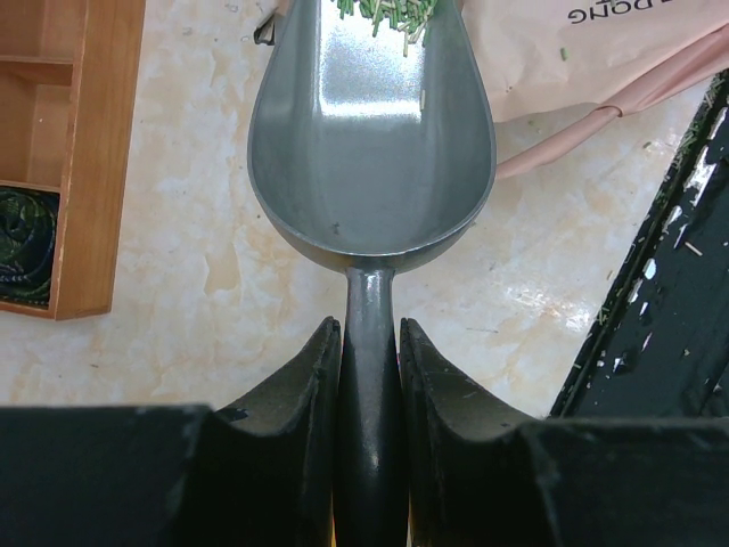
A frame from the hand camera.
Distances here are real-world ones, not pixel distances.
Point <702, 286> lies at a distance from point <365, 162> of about 0.22 meters.
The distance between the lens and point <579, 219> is 0.27 meters.
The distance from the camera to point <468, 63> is 0.16 meters.
